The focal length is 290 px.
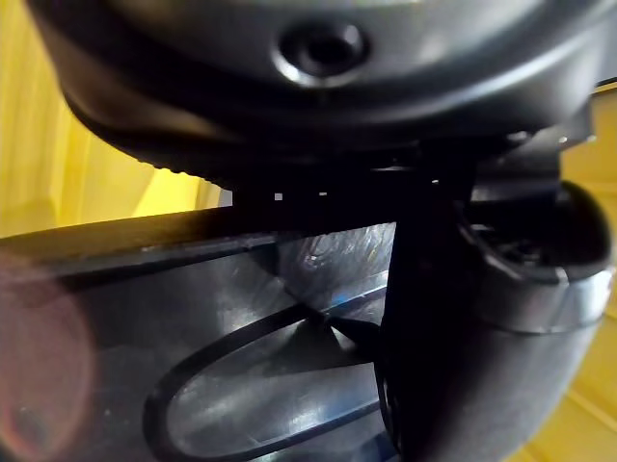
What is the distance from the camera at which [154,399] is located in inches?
3.11

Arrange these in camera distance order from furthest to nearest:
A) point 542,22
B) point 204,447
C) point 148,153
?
point 204,447 > point 148,153 > point 542,22

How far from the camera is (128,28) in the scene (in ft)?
0.134

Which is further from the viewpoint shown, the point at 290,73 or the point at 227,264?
the point at 227,264

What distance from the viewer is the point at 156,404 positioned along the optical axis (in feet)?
0.260

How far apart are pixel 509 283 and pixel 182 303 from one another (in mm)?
71

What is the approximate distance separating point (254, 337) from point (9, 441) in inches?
2.57

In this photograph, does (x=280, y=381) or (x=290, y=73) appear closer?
(x=290, y=73)

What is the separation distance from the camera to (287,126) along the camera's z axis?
5.1cm

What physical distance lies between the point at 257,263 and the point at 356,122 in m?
0.043

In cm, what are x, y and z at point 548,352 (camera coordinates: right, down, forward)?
(4.0, 1.9, 5.1)

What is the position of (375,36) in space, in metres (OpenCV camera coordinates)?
(0.008, -0.030, 0.042)

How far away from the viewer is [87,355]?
6.9cm

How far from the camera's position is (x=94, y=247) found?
6.3cm

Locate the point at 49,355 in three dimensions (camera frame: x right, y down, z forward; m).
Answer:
(-0.063, 0.025, 0.066)

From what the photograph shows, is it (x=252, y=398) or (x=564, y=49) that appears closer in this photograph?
(x=564, y=49)

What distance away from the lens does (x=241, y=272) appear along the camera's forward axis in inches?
2.93

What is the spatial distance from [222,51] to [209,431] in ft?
0.320

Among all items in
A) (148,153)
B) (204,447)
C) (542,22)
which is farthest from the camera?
(204,447)

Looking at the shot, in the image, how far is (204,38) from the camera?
0.138ft

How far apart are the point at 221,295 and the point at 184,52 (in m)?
0.053

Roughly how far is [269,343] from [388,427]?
1.66 inches

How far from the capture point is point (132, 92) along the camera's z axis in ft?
0.162
